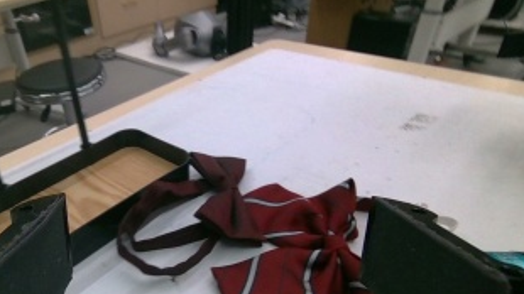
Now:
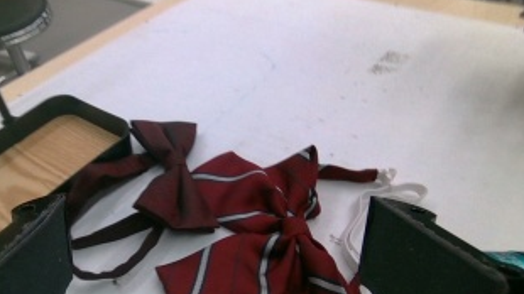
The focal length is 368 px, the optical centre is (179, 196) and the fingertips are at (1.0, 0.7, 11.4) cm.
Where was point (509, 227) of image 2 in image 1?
out of view
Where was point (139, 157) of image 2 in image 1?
[195, 183]
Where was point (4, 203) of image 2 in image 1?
[78, 210]
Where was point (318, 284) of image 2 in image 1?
[357, 286]
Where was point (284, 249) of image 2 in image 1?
[326, 260]
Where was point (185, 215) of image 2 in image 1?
[237, 227]
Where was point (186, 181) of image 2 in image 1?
[239, 201]
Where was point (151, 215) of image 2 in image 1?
[209, 224]
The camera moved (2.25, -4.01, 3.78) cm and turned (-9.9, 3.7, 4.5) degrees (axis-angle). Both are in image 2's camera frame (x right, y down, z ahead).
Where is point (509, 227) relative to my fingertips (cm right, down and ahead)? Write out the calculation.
Same point in image 1: out of view, so can't triangulate
Depth ≈ 23.8 cm
Right of the camera ≈ 21.6 cm
Down from the camera ≈ 2.0 cm
Offset = (right, down, depth) - fingertips = (21.6, 2.0, 23.8) - (1.0, 0.7, 11.4) = (20.6, 1.3, 12.4) cm
If I closed now, would that point be between the fingertips? no
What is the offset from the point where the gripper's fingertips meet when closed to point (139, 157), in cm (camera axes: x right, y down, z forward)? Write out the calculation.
Same point in image 1: (195, 183)
Lens distortion: small
With the camera's turn undone = (195, 183) rotated by (9.9, -3.7, -4.5) degrees = (168, 118)
Disparity in y = 118 - 157 = -39 px
Pixels from centre = 118 - 196 = -78 px
Depth = (focal length × move down - pixels from centre × move ahead) / disparity = (368 × (-4.01) - (-78) × 3.78) / (-39) = (-1475.68 - (-294.84)) / (-39) = -1180.84 / (-39) = 30.3 cm
Right of the camera = (x - centre x) × depth / focal length = (139 - 179) × 30.3 / 368 = -3.3 cm
Down from the camera = (y - centre y) × depth / focal length = (157 - 196) × 30.3 / 368 = -3.2 cm
Offset = (right, down, depth) - fingertips = (-3.3, -3.2, 30.3) - (1.0, 0.7, 11.4) = (-4.3, -3.9, 18.9) cm
If I closed now, would that point be between the fingertips? no
